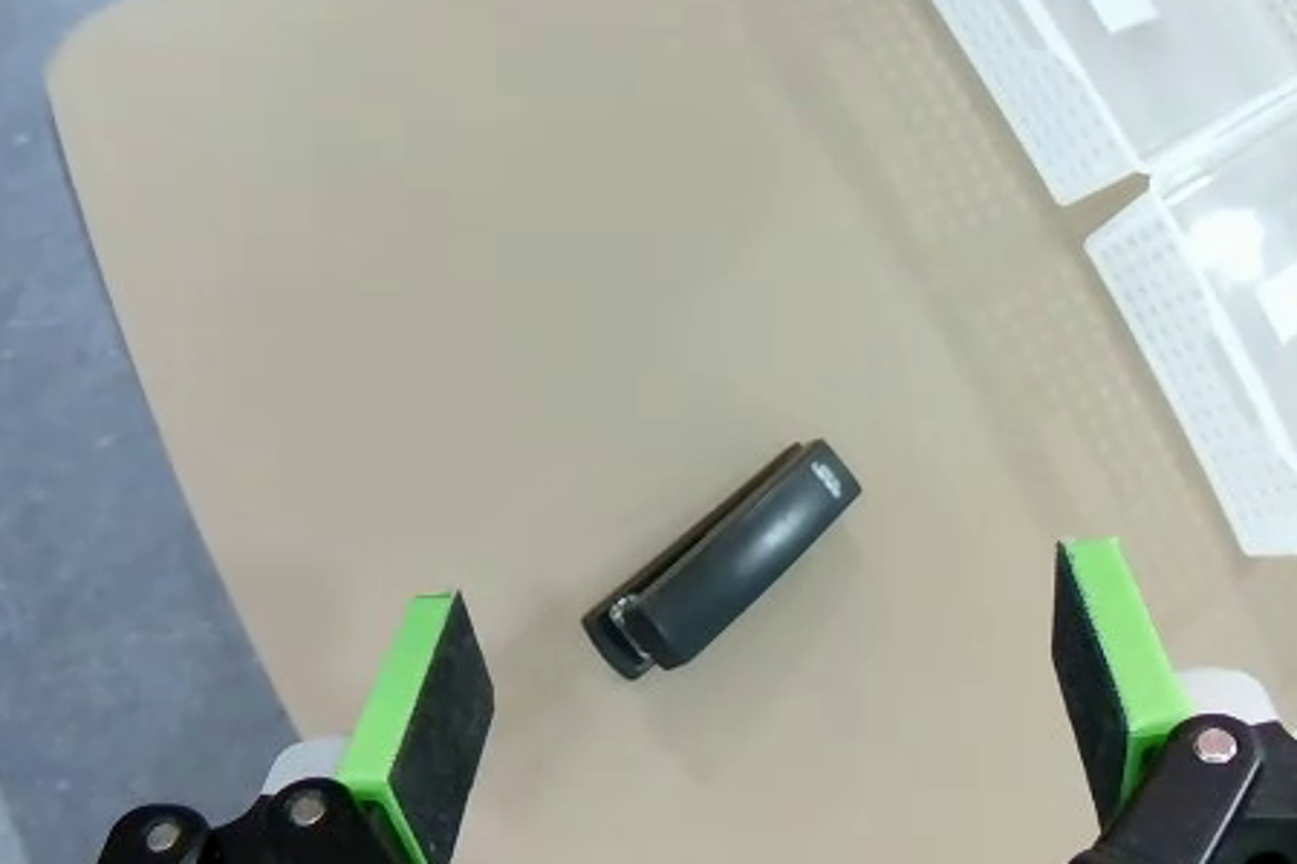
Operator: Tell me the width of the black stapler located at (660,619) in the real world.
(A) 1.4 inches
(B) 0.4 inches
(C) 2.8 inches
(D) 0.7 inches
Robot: (A) 1.4 inches
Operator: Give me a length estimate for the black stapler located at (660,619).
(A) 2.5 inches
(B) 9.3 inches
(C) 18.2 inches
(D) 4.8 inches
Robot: (D) 4.8 inches
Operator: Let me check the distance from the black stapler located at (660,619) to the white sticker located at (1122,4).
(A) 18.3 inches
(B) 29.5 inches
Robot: (A) 18.3 inches
